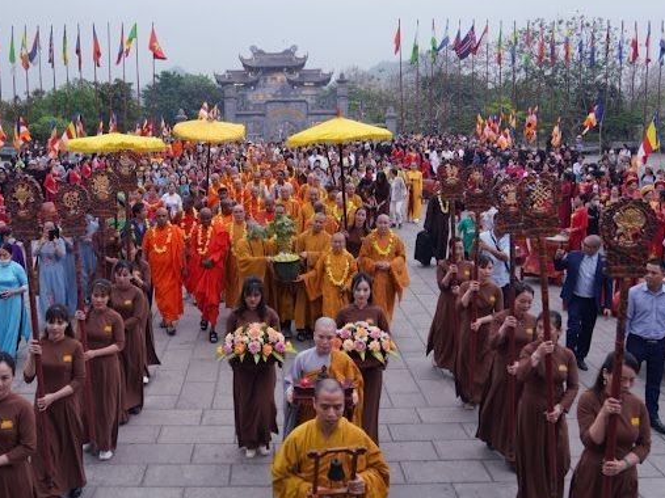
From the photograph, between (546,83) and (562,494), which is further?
(546,83)

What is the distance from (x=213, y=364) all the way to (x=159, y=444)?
2.43m

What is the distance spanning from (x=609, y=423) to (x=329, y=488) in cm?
174

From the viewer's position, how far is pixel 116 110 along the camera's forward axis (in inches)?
1837

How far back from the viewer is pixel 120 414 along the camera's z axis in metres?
7.06

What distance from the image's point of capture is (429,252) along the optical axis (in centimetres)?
1553

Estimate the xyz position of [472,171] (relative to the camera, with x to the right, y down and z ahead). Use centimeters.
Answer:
(161, -90, 884)

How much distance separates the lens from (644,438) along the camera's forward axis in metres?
4.75

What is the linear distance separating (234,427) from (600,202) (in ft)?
29.0

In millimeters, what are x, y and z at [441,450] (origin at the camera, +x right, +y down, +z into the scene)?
(986, 1836, 6910)

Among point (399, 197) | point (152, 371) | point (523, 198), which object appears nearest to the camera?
point (523, 198)

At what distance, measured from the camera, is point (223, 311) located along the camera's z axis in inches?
486

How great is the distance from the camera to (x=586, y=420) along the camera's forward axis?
190 inches

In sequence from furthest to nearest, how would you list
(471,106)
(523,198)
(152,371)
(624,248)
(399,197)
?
(471,106), (399,197), (152,371), (523,198), (624,248)

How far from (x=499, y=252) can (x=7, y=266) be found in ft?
19.7

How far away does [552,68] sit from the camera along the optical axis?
132 feet

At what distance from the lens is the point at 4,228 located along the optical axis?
1033 centimetres

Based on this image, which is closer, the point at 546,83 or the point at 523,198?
the point at 523,198

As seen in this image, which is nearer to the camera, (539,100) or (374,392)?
(374,392)

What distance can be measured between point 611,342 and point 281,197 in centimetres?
631

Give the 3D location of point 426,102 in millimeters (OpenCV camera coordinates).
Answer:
(7137, -11139, 58115)

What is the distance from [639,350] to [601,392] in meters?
2.85

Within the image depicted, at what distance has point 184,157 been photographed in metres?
30.3
